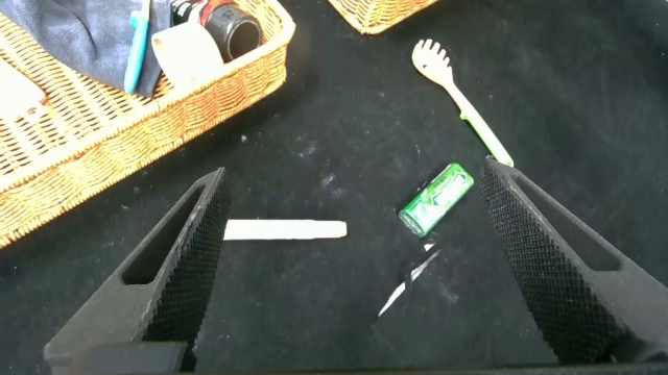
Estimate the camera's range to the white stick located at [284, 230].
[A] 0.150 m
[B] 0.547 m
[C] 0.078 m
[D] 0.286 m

D

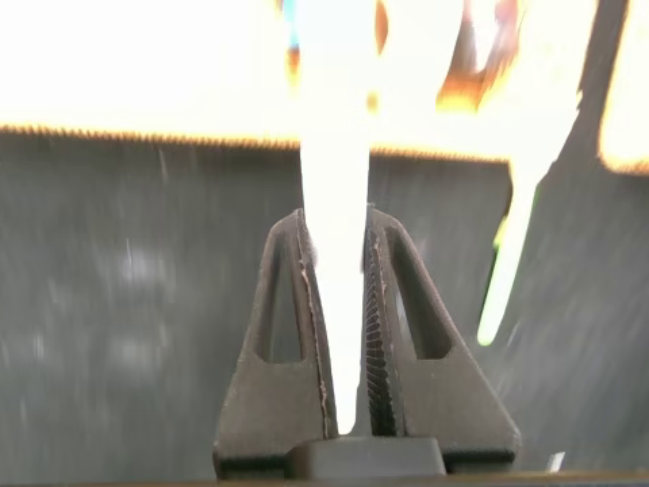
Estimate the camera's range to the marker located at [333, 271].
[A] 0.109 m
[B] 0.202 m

A

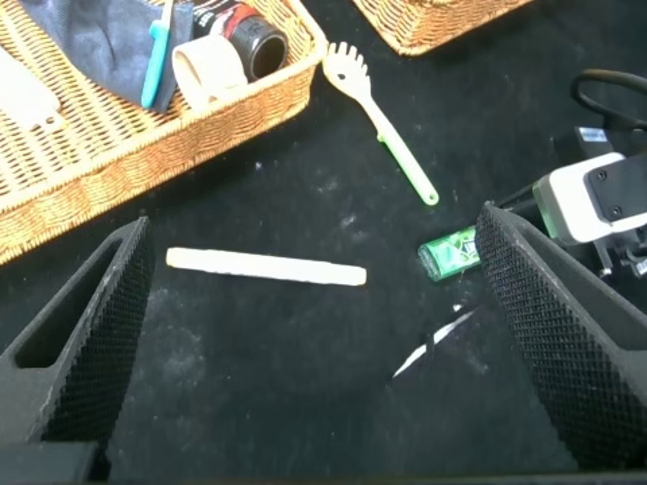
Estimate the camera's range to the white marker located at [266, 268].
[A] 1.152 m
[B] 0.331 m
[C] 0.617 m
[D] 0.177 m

B

